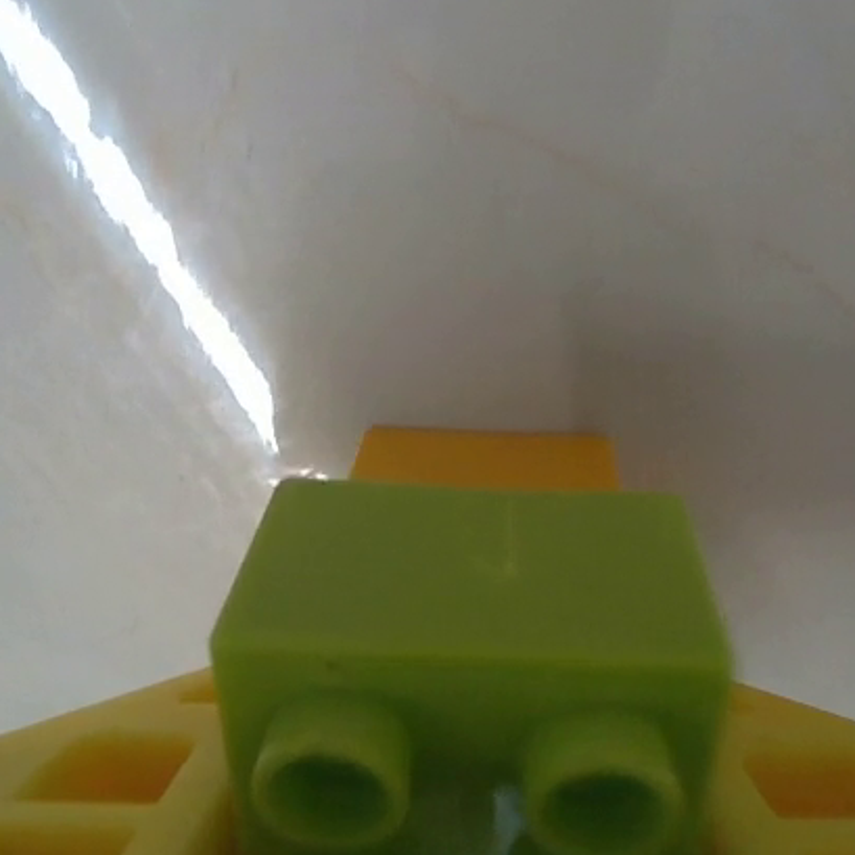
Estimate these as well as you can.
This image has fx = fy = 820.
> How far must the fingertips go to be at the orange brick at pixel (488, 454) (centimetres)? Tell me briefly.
Right now, the orange brick at pixel (488, 454) is 2.8 cm from the gripper tips.
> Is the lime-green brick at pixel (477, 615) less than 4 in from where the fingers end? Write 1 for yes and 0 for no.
1
